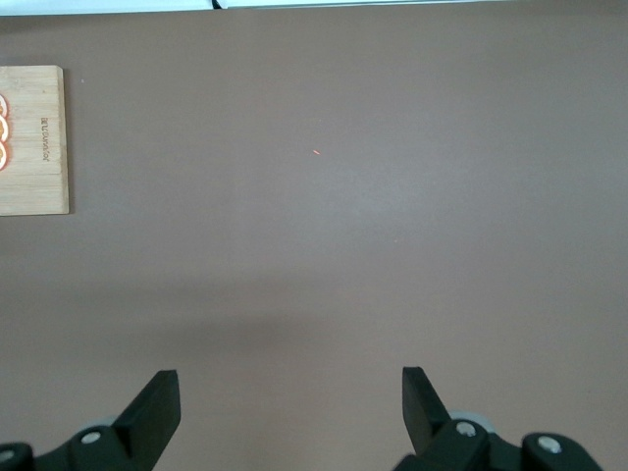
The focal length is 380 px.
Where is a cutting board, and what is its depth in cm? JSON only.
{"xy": [33, 156], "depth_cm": 60.8}
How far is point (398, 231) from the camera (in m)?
0.629
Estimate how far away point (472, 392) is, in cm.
63.5
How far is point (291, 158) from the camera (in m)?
0.627
